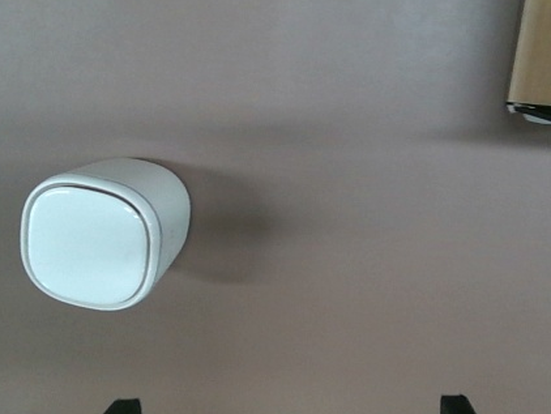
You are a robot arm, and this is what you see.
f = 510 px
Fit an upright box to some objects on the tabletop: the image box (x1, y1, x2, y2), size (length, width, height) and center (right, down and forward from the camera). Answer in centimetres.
white plastic container: [21, 158, 191, 311]; [13.1, 12.9, 13.8]; [-16.1, 1.7, 55.2] cm

